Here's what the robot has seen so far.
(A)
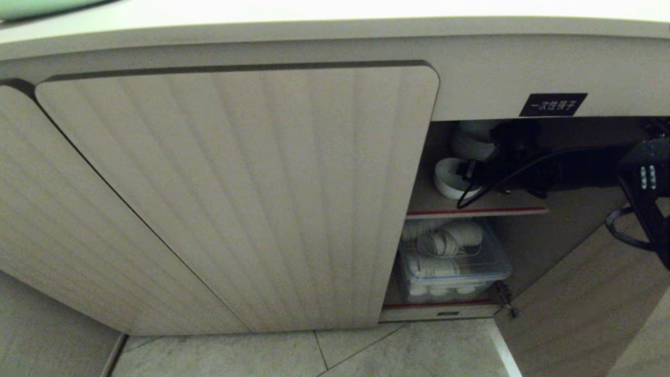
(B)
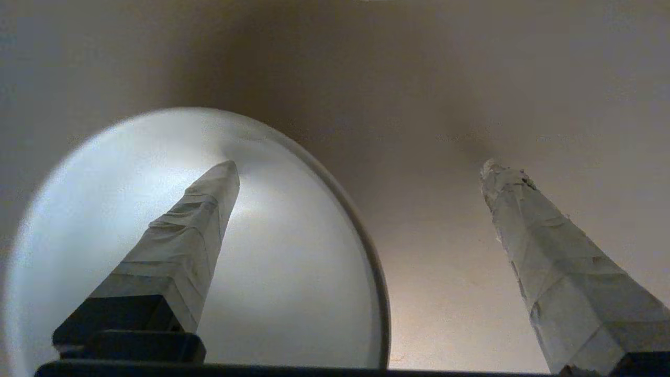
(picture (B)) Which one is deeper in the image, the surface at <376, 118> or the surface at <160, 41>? The surface at <160, 41>
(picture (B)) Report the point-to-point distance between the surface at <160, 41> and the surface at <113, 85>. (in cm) 3.9 centimeters
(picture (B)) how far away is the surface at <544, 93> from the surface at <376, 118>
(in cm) 6.9 centimeters
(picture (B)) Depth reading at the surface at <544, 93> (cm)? 13.5 centimeters
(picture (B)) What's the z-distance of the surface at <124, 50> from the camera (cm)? 19.1 centimeters
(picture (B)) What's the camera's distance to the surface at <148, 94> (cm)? 18.6 centimeters
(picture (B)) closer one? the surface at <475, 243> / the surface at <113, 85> The surface at <475, 243>
